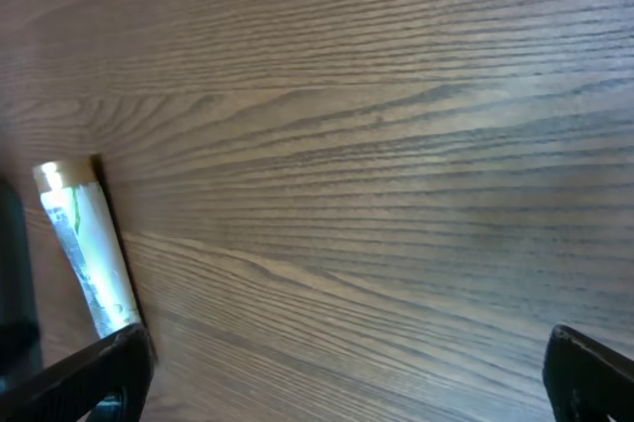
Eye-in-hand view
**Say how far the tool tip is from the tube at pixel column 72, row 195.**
363 millimetres

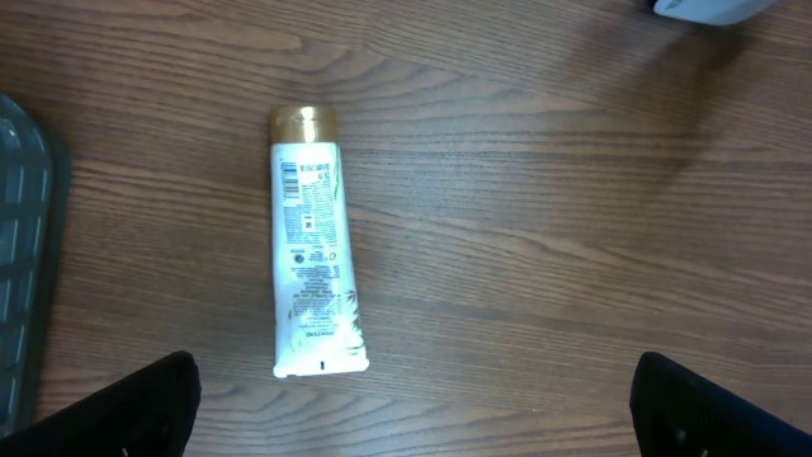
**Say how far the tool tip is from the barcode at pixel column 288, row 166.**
225 millimetres

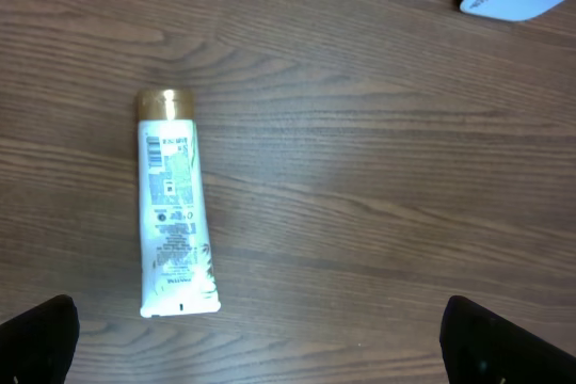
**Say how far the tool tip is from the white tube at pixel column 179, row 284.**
244 millimetres

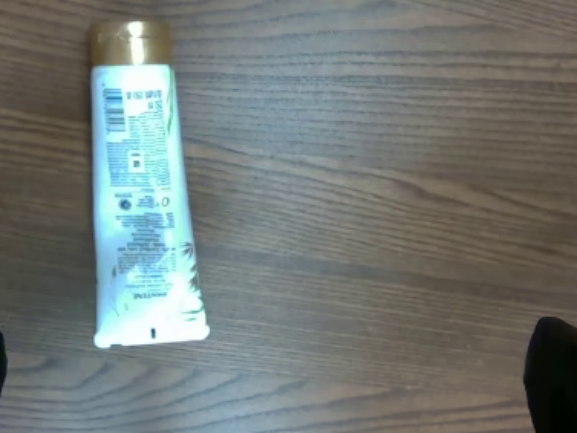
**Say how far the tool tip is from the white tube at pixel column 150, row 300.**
244 millimetres

